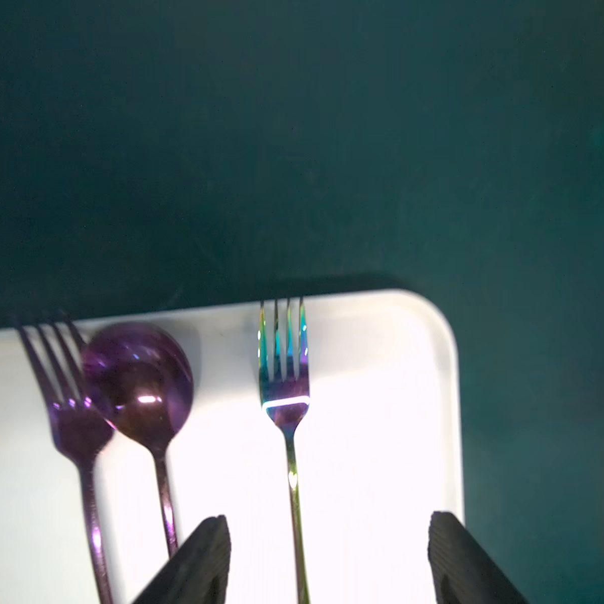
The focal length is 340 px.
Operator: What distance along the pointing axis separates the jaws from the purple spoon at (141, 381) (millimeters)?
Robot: 46 millimeters
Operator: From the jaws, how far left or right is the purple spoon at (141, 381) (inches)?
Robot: 3.0 inches to the left
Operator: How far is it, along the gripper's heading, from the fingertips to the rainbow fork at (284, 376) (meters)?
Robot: 0.067 meters
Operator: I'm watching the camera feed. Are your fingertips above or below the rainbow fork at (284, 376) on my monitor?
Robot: below
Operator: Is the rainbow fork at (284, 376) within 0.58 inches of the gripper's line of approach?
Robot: no
